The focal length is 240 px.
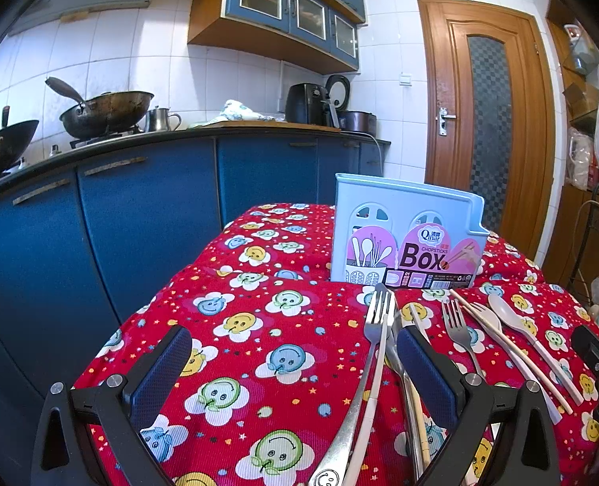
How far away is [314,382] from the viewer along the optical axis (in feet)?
0.47

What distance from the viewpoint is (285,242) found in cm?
35.3

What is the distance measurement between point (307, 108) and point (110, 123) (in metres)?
0.93

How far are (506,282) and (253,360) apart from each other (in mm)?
355

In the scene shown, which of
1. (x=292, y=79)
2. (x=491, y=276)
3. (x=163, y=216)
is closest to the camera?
(x=491, y=276)

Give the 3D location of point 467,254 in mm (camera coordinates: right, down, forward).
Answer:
(191, 10, 231)

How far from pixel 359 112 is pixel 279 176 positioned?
33.58 inches

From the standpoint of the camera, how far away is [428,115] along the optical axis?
120.9 centimetres

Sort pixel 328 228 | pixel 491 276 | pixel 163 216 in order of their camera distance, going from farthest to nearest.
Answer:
pixel 163 216 > pixel 328 228 > pixel 491 276

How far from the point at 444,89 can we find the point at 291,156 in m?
1.11

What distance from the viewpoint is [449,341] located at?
16.7 centimetres

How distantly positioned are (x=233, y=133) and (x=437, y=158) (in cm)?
121.3

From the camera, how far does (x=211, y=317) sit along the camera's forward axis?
0.20 m

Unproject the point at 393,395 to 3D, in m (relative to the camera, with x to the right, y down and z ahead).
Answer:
(0.062, 0.098, 0.129)

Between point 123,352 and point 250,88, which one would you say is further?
point 250,88

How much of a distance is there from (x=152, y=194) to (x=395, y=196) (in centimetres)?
53.7

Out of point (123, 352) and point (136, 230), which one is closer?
point (123, 352)

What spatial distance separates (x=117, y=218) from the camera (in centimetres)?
45.1

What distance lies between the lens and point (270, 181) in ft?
2.64

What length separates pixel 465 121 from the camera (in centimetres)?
105.9

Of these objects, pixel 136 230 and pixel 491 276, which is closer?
pixel 491 276

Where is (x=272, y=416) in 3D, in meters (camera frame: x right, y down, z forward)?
(-0.016, 0.103, 0.118)

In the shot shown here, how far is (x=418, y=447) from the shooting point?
88 millimetres
